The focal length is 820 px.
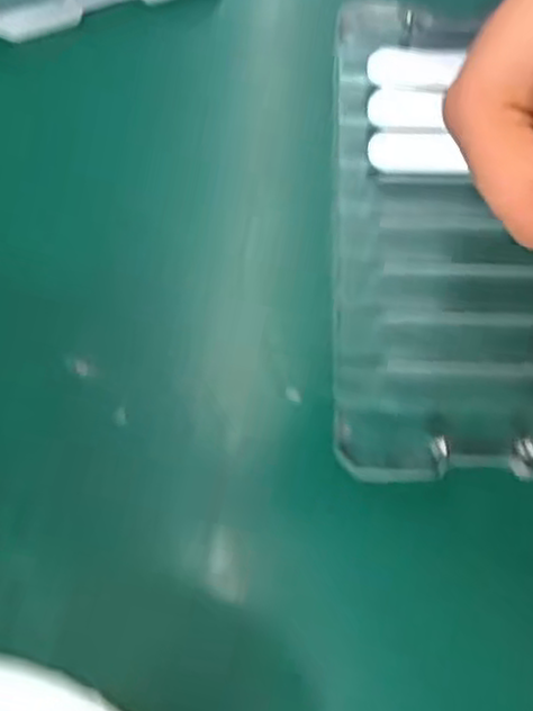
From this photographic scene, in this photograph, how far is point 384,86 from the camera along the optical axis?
20.8 cm

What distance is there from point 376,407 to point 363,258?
0.037m

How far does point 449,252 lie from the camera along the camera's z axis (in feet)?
0.656

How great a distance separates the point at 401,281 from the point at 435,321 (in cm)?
1.2

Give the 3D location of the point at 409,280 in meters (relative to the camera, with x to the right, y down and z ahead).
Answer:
(0.035, -0.018, 0.199)

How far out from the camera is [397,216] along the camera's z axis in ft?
0.661

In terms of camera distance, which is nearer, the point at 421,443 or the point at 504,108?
the point at 504,108

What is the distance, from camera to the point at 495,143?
6.11 inches

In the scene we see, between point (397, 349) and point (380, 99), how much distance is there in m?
0.066

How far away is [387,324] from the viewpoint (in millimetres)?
199

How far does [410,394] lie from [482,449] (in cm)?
2.1

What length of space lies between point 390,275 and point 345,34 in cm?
7.4

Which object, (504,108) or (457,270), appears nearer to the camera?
(504,108)

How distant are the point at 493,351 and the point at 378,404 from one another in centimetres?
3.0

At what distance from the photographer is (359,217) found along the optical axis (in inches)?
8.12

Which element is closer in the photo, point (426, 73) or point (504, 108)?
point (504, 108)

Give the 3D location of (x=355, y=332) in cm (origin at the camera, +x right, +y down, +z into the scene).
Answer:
(2.2, -0.6, 19.9)

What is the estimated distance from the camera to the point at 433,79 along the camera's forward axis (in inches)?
8.19

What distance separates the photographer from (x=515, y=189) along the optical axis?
0.156m

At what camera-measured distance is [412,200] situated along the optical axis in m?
0.202

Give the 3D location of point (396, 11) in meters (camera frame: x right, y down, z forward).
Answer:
(0.036, -0.094, 0.214)
